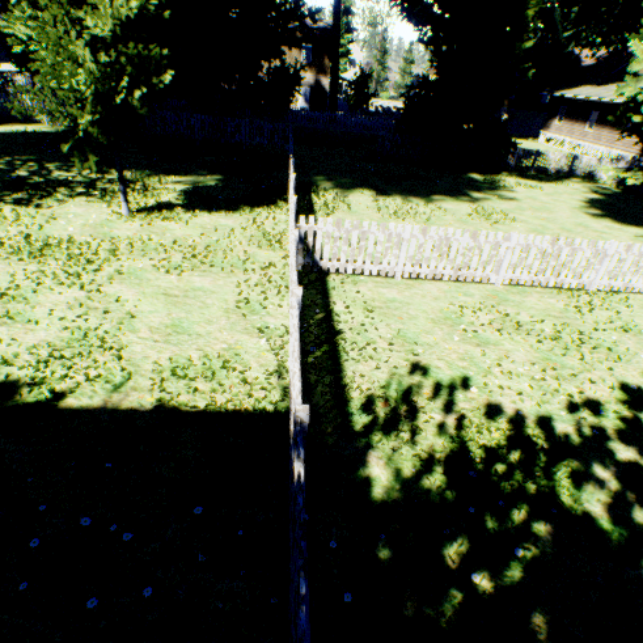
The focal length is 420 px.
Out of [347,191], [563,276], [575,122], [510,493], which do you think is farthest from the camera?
[575,122]

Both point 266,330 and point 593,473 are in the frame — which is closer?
point 593,473

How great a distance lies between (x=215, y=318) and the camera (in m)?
7.56

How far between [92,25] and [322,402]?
361 inches

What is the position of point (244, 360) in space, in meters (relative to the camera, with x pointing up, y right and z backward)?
(-0.62, -1.20, -6.56)

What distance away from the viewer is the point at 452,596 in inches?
147

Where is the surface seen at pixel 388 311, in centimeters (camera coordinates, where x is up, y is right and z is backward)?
(20, 136, -846)

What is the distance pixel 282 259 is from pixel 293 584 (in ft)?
26.3

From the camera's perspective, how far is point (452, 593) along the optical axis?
3.76 m

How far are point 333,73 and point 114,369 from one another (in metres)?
38.6

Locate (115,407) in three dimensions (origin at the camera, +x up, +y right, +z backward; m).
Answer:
(-1.12, -2.65, -5.43)

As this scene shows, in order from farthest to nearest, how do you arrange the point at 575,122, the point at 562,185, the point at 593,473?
the point at 575,122, the point at 562,185, the point at 593,473

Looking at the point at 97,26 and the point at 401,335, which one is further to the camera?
the point at 97,26

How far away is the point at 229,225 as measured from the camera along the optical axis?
11939 millimetres

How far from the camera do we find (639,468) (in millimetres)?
5340

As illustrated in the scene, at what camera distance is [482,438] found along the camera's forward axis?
5519 millimetres

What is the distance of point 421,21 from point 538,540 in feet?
148

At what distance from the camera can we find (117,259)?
9196 millimetres

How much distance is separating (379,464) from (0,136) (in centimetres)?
2246

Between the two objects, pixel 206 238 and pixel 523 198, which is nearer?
pixel 206 238

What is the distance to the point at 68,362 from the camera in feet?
20.1

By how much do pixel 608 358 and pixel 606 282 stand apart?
3521 mm

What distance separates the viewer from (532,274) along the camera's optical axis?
10.00 meters
